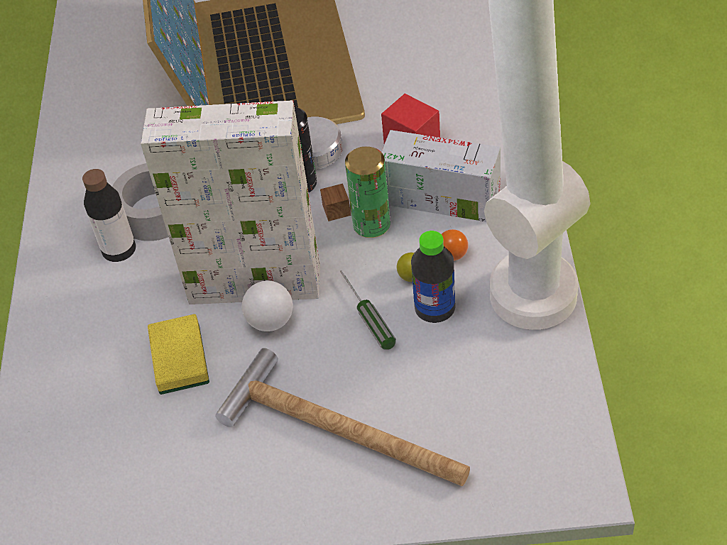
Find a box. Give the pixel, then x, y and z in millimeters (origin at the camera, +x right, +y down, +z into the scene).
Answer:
[441,174], at (106, -133, 1680)

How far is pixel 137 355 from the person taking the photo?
1624mm

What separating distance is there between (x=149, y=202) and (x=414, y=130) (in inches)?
15.82

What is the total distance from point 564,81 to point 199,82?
1205mm

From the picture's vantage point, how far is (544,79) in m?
1.331

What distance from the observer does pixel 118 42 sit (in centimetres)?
204.8

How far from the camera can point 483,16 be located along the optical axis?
2.016 m

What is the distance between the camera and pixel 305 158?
5.692ft

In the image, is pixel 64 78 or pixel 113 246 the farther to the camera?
pixel 64 78

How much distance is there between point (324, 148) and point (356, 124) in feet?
0.333

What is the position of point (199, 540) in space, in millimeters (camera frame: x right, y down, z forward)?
(-192, 314, 1442)

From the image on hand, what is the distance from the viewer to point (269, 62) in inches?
77.32

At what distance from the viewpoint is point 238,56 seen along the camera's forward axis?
6.501 ft

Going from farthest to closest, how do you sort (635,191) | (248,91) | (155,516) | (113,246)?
(635,191) → (248,91) → (113,246) → (155,516)

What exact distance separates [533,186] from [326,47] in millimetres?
658

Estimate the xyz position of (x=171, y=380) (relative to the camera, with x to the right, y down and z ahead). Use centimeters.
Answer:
(-24.4, 13.7, 156.4)

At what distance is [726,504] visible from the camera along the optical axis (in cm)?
212.9

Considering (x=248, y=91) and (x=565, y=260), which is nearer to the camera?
(x=565, y=260)
